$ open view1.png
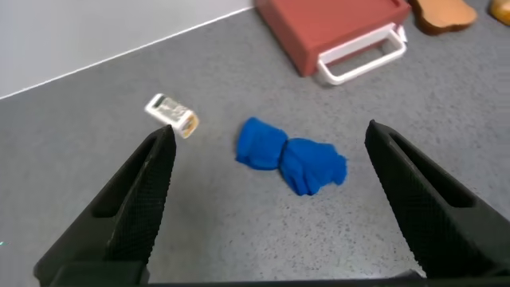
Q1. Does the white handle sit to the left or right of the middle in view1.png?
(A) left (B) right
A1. (B)

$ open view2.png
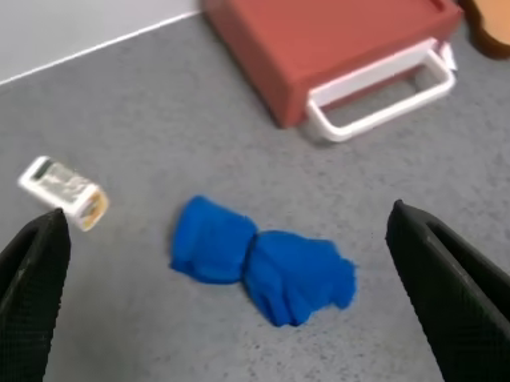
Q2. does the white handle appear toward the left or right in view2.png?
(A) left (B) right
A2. (B)

